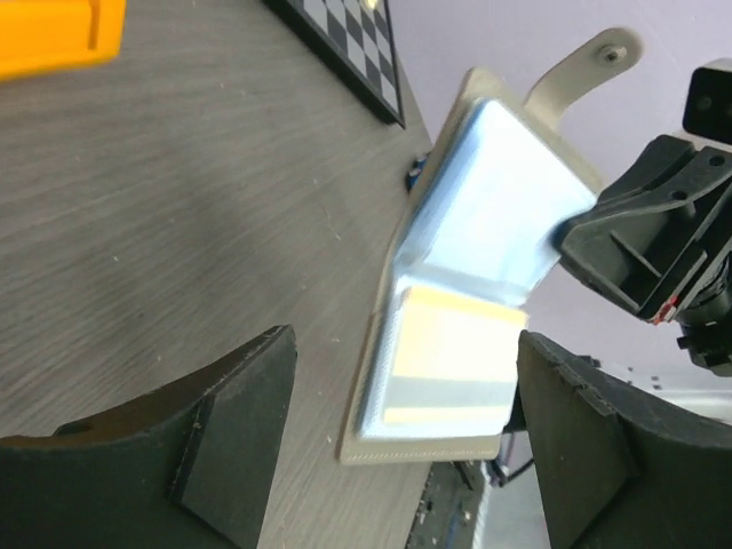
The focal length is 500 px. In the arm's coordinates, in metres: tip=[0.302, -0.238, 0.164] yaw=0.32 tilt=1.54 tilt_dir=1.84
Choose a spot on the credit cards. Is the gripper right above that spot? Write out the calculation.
Credit cards: at (448, 364)
Going straight down, the gripper lands at: (92, 423)
Error right in the picture: about 0.058 m
Error up in the picture: about 0.018 m
Picture right, in the arm's axes = (cos(yaw), sin(yaw)) = (cos(0.32), sin(0.32)) = (0.949, 0.315)
Picture up, in the arm's axes = (-sin(yaw), cos(yaw)) = (-0.315, 0.949)
Move = error right * picture right + error up * picture up = 0.058 * (0.949, 0.315) + 0.018 * (-0.315, 0.949) = (0.049, 0.035) m
Target = tip + move = (0.302, -0.238) + (0.049, 0.035) = (0.351, -0.203) m
Distance to move = sqrt(0.049^2 + 0.035^2) = 0.060 m
Lined up (within 0.02 m)? 0.060 >= 0.02, so no
